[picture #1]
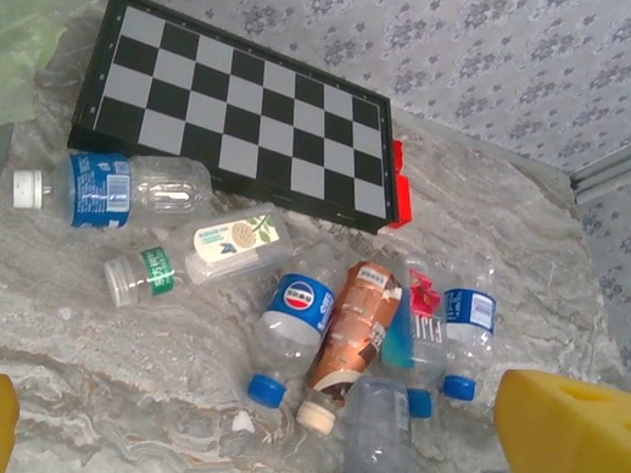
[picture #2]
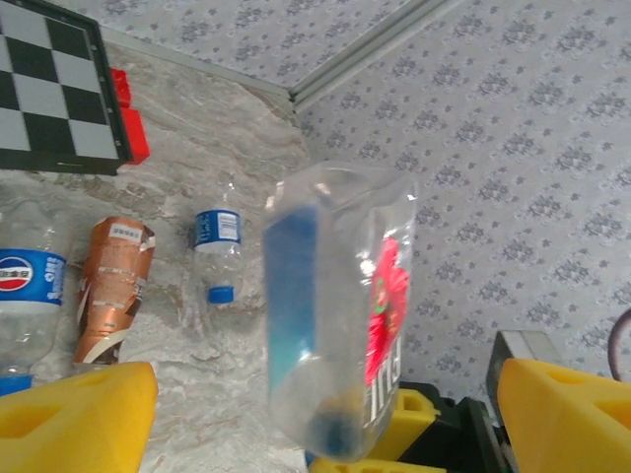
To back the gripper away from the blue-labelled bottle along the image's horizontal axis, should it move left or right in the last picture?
right
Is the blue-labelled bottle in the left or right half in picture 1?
left
